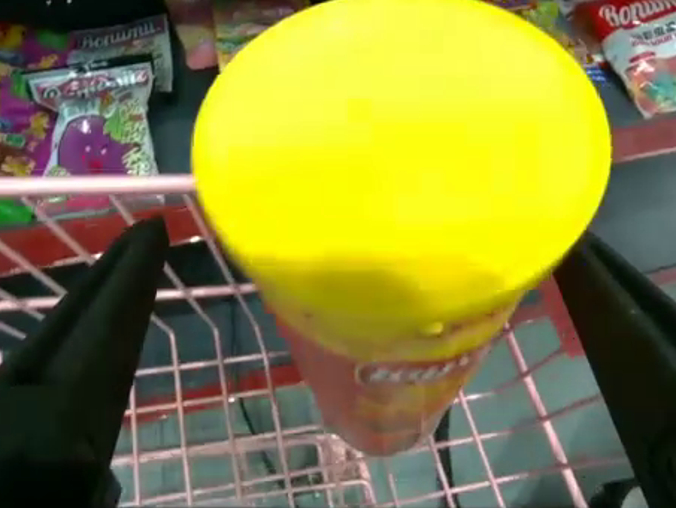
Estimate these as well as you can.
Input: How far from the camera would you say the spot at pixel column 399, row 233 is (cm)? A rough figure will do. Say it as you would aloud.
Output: eight centimetres
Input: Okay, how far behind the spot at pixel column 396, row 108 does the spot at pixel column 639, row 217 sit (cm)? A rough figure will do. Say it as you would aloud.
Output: ninety-three centimetres
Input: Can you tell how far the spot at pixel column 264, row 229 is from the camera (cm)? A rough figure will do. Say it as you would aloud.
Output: eight centimetres
